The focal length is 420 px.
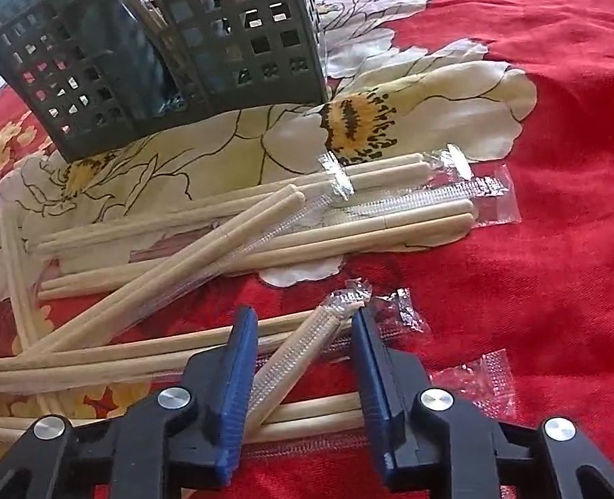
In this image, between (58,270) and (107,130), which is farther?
(107,130)

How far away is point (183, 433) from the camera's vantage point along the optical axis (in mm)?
74

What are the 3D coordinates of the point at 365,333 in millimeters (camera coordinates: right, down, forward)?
(15, 22, 105)

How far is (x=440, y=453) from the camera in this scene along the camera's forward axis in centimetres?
6.9

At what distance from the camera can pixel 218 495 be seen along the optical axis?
10.5cm

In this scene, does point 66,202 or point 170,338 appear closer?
point 170,338

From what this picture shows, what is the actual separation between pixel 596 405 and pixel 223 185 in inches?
6.43

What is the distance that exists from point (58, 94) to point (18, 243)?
0.088 meters

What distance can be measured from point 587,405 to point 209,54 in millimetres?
203

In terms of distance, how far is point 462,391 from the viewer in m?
0.106

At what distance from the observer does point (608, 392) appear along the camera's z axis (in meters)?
0.090

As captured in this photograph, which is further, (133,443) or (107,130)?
(107,130)

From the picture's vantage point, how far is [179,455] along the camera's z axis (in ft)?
0.223

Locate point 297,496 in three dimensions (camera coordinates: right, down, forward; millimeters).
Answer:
(-2, 69, 101)

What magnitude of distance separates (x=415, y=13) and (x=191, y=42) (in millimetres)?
141

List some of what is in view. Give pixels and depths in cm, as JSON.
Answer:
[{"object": "red cloth", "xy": [613, 179], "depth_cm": 12.7}]

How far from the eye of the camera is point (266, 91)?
19.0 centimetres

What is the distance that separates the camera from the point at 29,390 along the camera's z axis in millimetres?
137
